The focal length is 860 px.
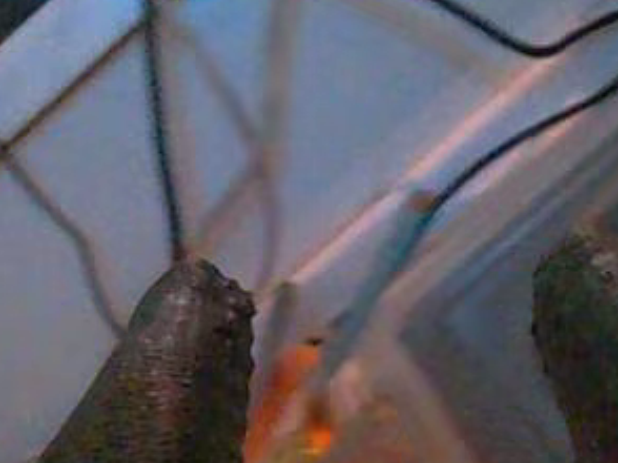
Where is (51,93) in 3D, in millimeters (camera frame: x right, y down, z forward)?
(-130, -69, 435)

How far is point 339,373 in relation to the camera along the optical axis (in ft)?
0.999

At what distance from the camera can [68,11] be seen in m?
0.430

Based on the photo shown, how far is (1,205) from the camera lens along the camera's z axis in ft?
1.487

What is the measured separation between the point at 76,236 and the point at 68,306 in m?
0.040

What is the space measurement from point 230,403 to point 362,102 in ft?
1.332

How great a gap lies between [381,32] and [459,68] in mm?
50

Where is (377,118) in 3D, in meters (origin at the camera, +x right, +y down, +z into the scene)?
(0.039, -0.063, 0.484)

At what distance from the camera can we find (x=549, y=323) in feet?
0.315

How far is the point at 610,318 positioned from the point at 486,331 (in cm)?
32.3

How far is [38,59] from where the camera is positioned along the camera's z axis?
0.432 m

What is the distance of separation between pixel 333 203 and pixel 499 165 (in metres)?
0.099

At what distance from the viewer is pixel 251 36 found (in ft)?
1.500

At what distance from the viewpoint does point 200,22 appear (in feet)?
1.469

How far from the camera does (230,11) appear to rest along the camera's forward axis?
451 millimetres

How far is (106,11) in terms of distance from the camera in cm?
42.8

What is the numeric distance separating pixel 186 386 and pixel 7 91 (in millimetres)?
393

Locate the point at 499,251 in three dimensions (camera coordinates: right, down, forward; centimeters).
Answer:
(9.9, 1.1, 44.0)
